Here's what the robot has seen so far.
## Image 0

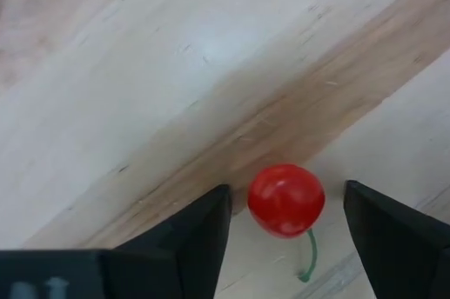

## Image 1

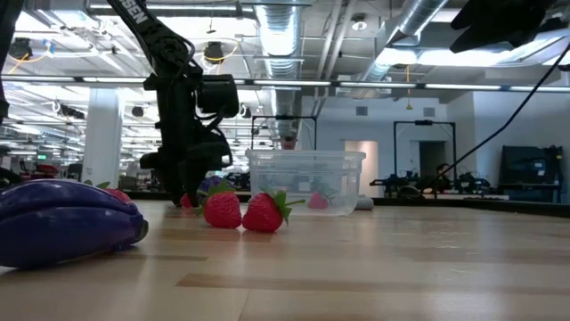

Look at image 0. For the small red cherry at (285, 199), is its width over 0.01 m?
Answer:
Yes.
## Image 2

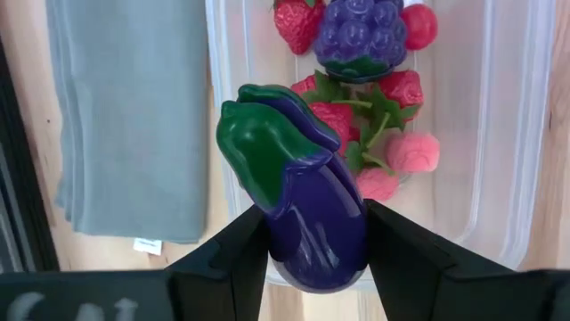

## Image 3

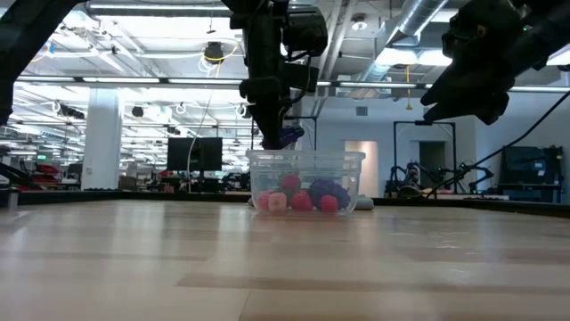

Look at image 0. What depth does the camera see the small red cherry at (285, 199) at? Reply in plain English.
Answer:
Roughly 0.093 m.
